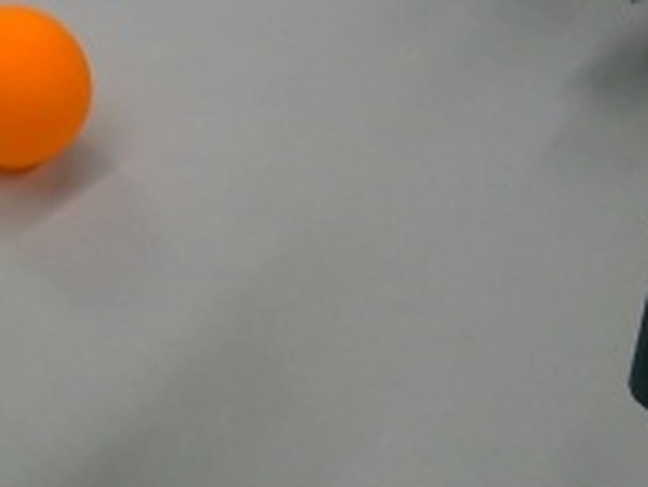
**Question:** Checking: how far is pixel 172,324 from my camera right now? No need to be exact. Use a full sentence.
**Answer:** Looking through the camera, pixel 172,324 is about 7 inches away.

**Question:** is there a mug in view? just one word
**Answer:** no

**Question:** Which lies at a shorter distance from the camera: pixel 233,230 or the small orange ball seen at 8,85? Use a full sentence.
**Answer:** Comparing pixel 233,230 with the small orange ball seen at 8,85, the nearer to the camera is the small orange ball seen at 8,85.

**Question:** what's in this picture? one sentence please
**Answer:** a round, bright ball sits at the left edge of a plain, pale surface with soft shadows, and a bit of something dark pokes in from the right.

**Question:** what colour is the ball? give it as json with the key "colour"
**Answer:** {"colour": "orange"}

